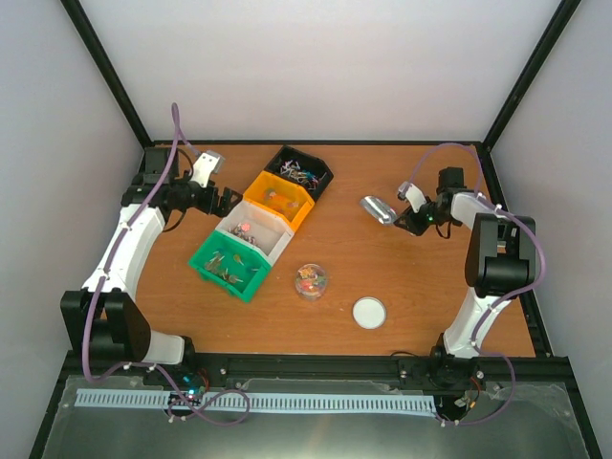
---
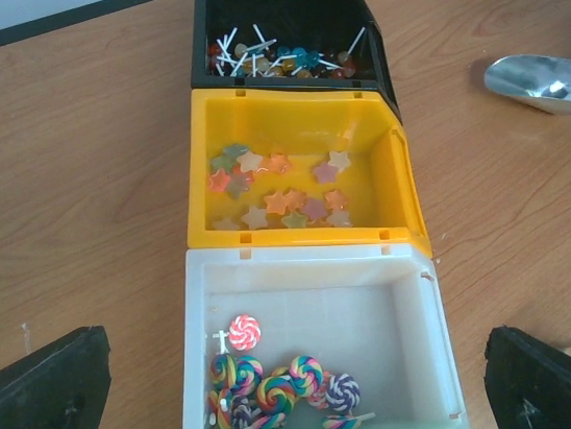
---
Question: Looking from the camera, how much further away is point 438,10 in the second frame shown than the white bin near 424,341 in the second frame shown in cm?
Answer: Around 19.1 centimeters.

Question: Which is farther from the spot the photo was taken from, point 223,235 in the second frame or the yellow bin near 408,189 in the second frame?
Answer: The yellow bin near 408,189 in the second frame.

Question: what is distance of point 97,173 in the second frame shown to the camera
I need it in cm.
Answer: Around 33.8 centimeters.

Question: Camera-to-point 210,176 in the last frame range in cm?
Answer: Around 34.0 centimeters.

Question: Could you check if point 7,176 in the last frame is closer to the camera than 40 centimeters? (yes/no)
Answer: Yes.

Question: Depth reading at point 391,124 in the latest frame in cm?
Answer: Around 33.5 centimeters.

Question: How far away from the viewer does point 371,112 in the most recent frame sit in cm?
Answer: Around 31.8 centimeters.

